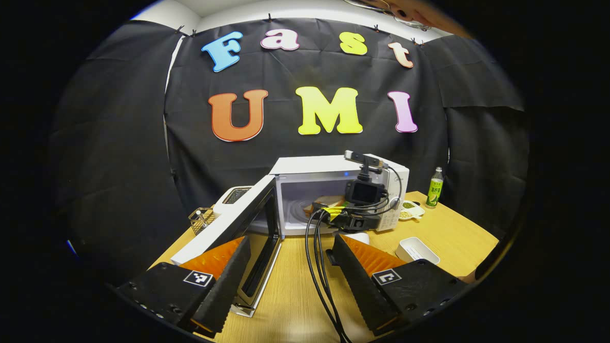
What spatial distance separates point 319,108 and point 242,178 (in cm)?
53.6

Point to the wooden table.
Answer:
[297,300]

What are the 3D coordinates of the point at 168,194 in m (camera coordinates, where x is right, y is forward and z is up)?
(-0.668, 0.595, -0.131)

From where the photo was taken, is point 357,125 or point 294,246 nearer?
point 294,246

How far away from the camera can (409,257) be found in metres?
0.278

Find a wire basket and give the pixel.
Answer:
(202, 219)

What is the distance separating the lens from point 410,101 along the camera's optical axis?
0.750 meters

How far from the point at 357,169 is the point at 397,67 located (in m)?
0.930

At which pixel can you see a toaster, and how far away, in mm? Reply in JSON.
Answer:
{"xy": [233, 196], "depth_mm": 444}

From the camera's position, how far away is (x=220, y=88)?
63.3 centimetres

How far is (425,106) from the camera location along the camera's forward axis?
0.741m

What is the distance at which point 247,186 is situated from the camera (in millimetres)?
521

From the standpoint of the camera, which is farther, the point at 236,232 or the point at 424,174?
the point at 424,174

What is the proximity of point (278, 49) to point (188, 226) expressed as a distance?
1.216 m

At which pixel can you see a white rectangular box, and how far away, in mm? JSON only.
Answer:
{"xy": [417, 249], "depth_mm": 314}

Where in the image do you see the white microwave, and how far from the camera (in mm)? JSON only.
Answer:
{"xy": [327, 166], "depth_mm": 437}

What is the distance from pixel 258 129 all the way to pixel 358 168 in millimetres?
513

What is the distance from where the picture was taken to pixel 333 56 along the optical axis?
69.0 cm

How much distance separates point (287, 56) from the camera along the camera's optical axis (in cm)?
65.9

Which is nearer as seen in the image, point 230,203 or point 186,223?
point 230,203

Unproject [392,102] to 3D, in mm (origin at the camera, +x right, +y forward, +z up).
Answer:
(502, 762, 437)

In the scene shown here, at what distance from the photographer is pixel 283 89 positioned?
70.3cm

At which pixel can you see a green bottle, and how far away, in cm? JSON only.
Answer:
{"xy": [434, 186], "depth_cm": 51.4}
